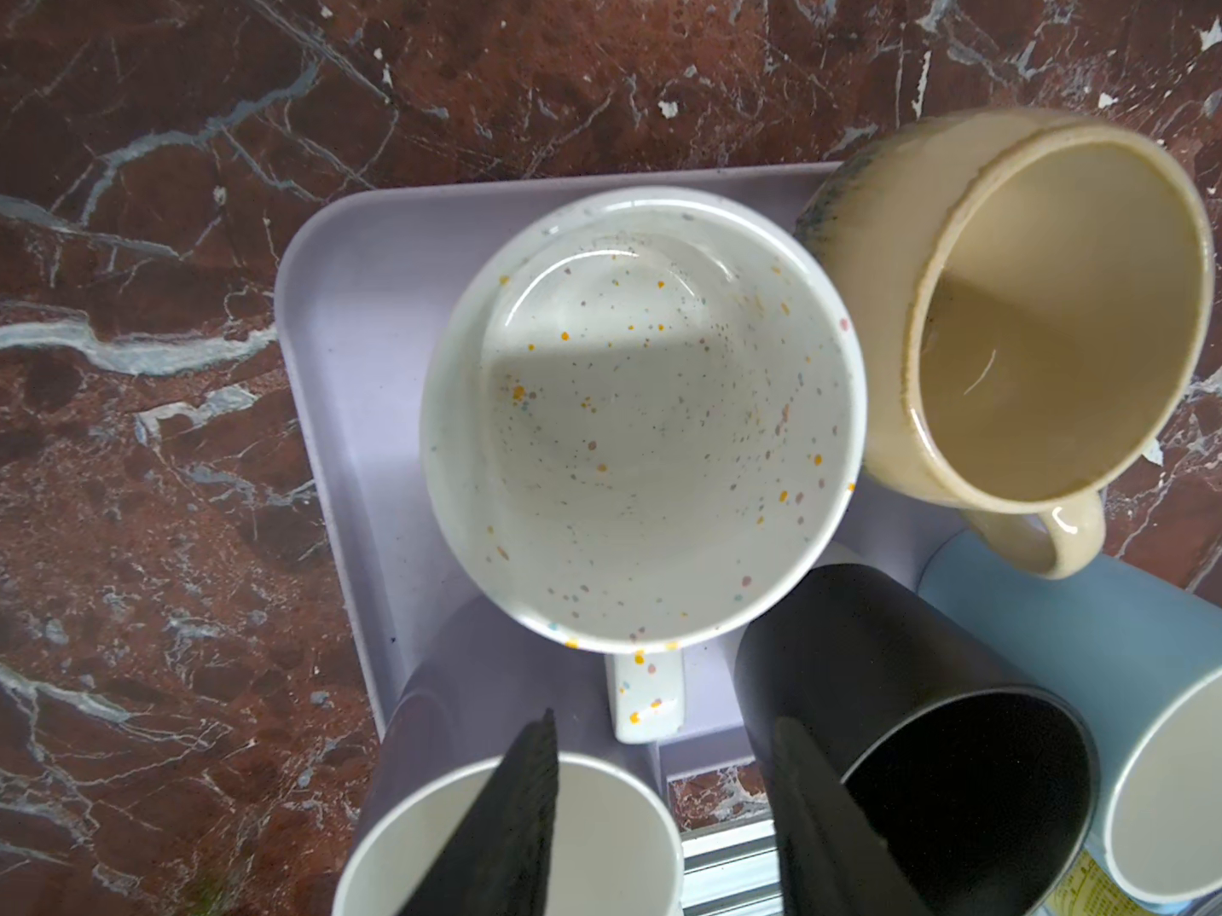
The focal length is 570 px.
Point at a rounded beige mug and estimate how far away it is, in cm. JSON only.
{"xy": [1043, 317], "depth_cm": 17.4}
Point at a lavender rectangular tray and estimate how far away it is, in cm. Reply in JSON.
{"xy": [343, 272], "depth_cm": 17.7}
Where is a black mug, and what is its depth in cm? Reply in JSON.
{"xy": [938, 761], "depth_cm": 20.0}
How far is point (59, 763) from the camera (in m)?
0.202
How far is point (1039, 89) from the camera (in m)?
0.214
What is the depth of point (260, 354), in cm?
18.2
